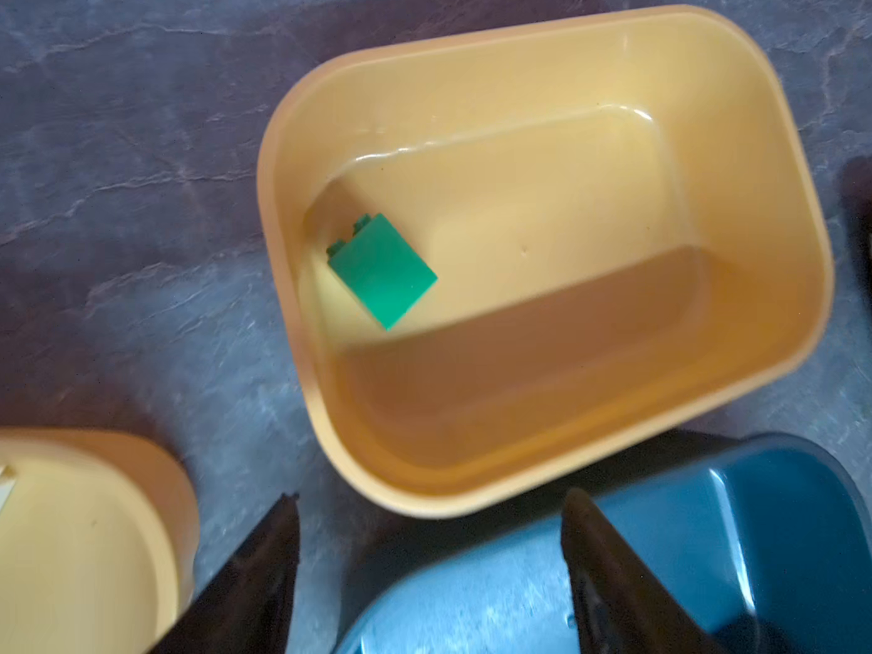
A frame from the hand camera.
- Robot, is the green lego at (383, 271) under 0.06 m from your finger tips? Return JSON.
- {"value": false}
